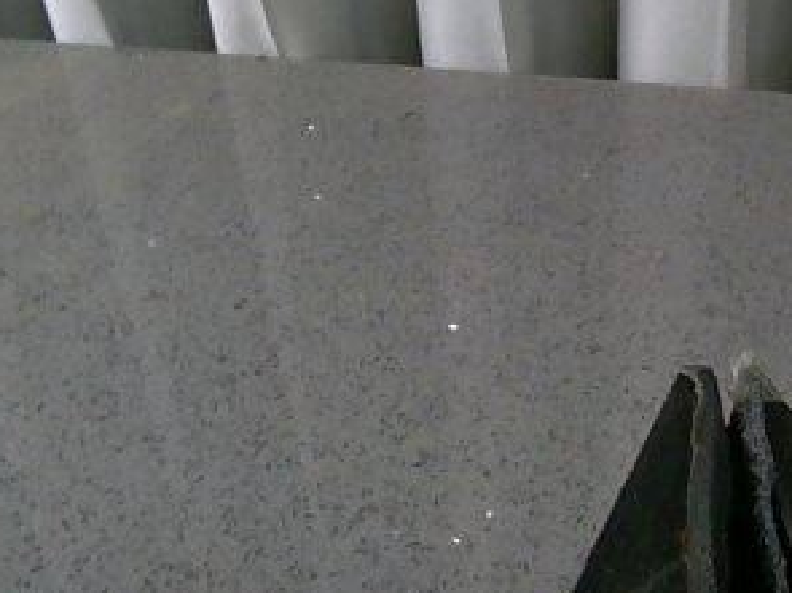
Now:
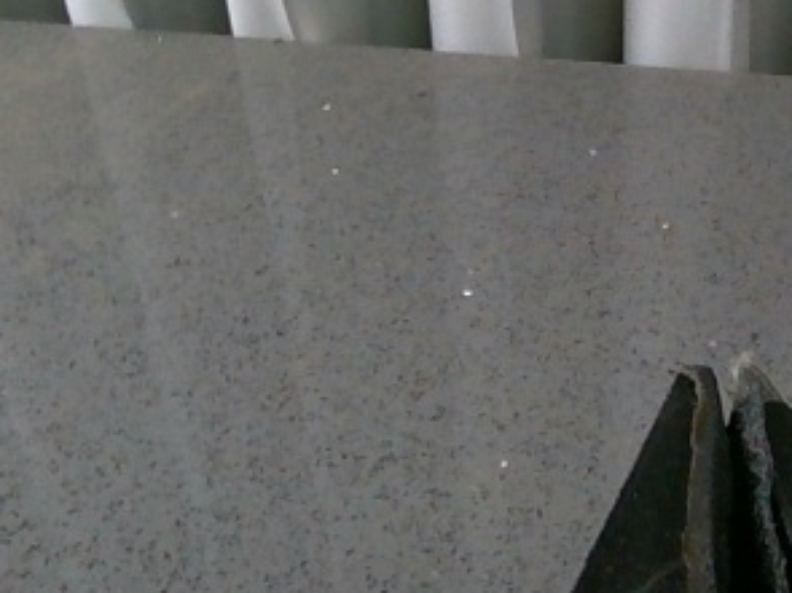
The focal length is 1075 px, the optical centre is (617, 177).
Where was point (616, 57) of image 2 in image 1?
[609, 74]
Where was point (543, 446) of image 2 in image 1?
[531, 494]
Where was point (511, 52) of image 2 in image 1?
[501, 68]
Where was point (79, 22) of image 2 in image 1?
[60, 40]
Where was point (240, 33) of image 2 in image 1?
[224, 50]
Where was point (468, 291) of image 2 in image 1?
[454, 325]
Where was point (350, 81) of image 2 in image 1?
[335, 100]
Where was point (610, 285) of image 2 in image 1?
[602, 318]
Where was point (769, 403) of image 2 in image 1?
on the gripper
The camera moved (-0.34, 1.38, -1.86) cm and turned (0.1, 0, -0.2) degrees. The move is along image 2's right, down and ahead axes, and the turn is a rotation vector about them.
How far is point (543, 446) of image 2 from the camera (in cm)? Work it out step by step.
Match in image 1: (531, 494)
Lens distortion: small
With the camera's turn undone = (531, 494) rotated by (-0.1, 0, 0.2) degrees = (530, 496)
Parallax in y = 496 − 446 = 50 px
Pixels from centre = 496 − 177 = 319 px
Depth = (focal length × move down − pixels from centre × move ahead) ÷ parallax = (1075 × 1.38 − 319 × (-1.86)) ÷ 50 = (1483.5 − (-593.34)) ÷ 50 = 2076.84 ÷ 50 = 41.5 cm
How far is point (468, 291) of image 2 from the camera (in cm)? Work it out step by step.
Match in image 1: (454, 325)
Lens distortion: small
With the camera's turn undone = (454, 325) rotated by (-0.1, 0, 0.2) degrees = (453, 326)
Parallax in y = 326 − 291 = 35 px
Pixels from centre = 326 − 177 = 149 px
Depth = (focal length × move down − pixels from centre × move ahead) ÷ parallax = (1075 × 1.38 − 149 × (-1.86)) ÷ 35 = (1483.5 − (-277.14)) ÷ 35 = 1760.64 ÷ 35 = 50.3 cm
